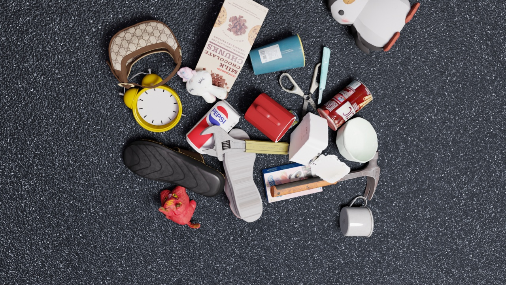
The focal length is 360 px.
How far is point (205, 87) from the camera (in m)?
0.825
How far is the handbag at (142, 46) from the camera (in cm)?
81.3
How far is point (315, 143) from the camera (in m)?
0.842
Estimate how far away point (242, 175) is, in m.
0.891
